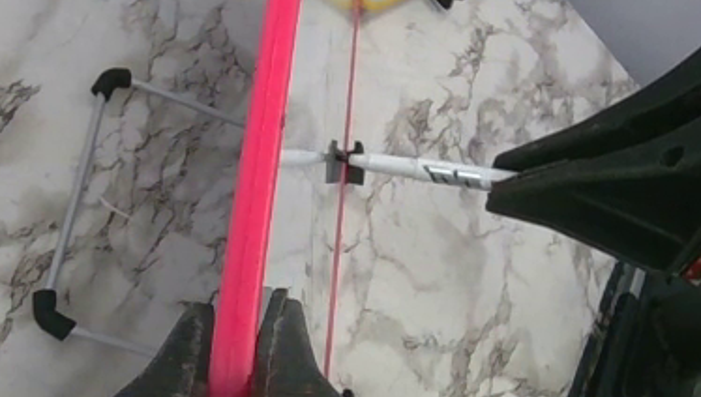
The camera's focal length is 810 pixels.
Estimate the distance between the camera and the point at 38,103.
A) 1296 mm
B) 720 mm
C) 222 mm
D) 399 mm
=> D) 399 mm
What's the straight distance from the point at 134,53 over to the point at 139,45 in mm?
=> 8 mm
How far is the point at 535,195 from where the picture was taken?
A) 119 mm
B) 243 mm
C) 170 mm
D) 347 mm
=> D) 347 mm
